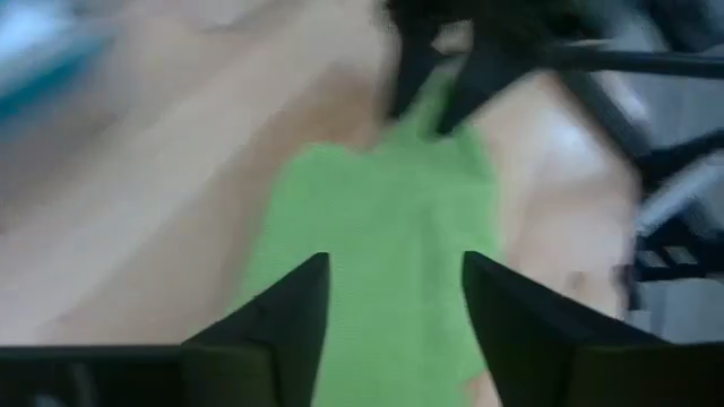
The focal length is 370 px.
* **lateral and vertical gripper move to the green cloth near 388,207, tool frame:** right 0.8 centimetres, then down 4.3 centimetres
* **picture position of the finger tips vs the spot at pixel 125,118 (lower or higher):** lower
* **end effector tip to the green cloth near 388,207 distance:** 18.0 centimetres
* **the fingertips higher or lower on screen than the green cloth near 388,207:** lower
